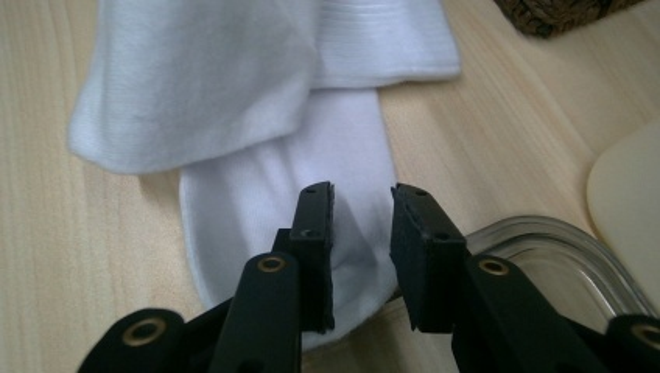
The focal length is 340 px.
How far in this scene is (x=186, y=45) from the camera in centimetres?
8.9

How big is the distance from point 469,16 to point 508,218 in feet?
0.30

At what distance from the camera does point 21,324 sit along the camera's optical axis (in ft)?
0.33

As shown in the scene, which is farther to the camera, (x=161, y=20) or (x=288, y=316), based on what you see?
(x=161, y=20)

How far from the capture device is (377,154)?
0.12m

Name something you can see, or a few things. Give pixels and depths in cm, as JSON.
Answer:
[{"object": "sock", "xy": [327, 146], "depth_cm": 10.7}]

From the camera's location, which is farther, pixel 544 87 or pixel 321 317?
pixel 544 87

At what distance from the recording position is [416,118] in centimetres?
12.9

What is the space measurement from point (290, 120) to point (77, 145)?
62 millimetres

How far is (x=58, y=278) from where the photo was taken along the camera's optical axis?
0.11m

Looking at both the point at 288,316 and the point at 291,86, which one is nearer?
the point at 288,316

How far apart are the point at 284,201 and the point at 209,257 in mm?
26

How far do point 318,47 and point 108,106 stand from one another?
0.08m

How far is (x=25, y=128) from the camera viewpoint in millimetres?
124

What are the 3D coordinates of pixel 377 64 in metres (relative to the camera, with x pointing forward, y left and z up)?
(0.132, -0.019, 0.048)

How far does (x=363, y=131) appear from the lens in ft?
0.41

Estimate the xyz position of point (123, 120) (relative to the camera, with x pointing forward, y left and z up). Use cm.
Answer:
(9.1, 5.6, 1.8)

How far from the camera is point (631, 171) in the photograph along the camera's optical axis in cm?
11.5
